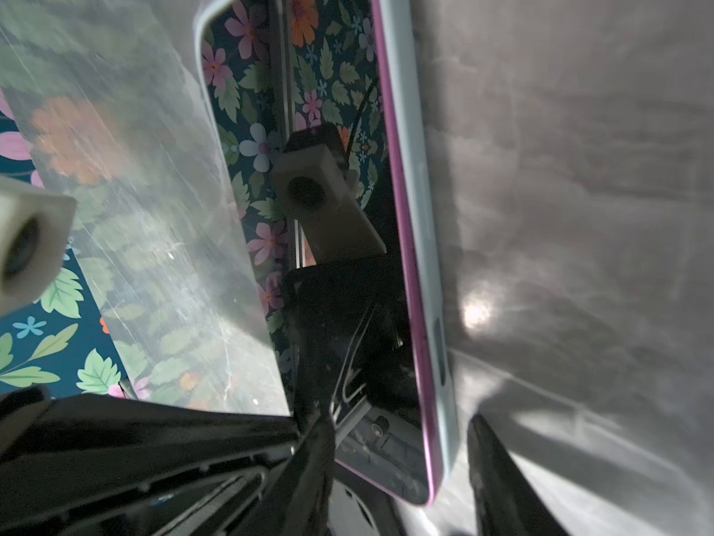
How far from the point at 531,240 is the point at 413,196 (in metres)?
0.029

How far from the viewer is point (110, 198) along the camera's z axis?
0.252m

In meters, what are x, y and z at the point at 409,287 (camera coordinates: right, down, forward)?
(0.014, 0.005, 0.077)

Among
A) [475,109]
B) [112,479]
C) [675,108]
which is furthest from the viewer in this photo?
[112,479]

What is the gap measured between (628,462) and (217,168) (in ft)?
0.559

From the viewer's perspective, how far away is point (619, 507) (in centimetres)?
7.2

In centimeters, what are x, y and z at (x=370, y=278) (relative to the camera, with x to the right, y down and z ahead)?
(0.5, 0.3, 9.5)

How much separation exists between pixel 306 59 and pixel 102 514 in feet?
0.427

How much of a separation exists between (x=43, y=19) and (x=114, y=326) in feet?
1.085

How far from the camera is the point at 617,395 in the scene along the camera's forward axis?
0.064m

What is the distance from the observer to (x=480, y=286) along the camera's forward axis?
0.077 m

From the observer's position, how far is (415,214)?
0.238 feet

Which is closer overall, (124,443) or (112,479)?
(112,479)

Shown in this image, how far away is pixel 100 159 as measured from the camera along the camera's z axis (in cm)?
23.4

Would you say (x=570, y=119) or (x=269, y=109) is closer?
(x=570, y=119)

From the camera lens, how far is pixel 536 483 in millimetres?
87

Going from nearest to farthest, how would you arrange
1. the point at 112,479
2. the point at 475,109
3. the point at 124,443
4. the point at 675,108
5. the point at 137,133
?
the point at 675,108
the point at 475,109
the point at 112,479
the point at 124,443
the point at 137,133

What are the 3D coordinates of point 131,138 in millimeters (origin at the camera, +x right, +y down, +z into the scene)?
(-127, -70, 187)

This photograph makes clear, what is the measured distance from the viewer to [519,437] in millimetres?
85

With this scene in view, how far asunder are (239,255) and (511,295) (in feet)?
0.415

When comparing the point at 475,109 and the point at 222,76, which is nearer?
the point at 475,109

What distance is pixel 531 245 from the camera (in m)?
0.065

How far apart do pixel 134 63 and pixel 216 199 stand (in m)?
0.072
